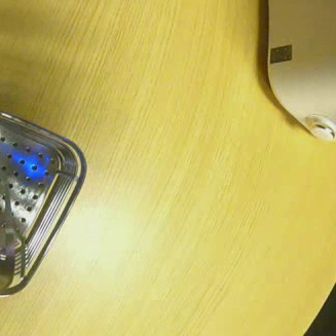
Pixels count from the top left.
The real-world distance between the table seen at (109, 240) and the spot at pixel (211, 117) is approximately 15.3 centimetres.
Between the spot at pixel (48, 279) and the spot at pixel (224, 184), the more distant from the lens is the spot at pixel (224, 184).
The distance between the camera and the spot at pixel (143, 192) comes out to 27.7 centimetres.
The range from the camera to the table seen at (109, 240) is 26.4 centimetres.
The distance between the camera and the spot at pixel (211, 117) comes out to 30.5 centimetres.
The camera depth at the spot at pixel (253, 312) is 32.7 centimetres.
Judging by eye, the spot at pixel (231, 36) is 32.5 centimetres from the camera.
The spot at pixel (253, 312) and the spot at pixel (205, 183) sit about 16.7 centimetres from each other.
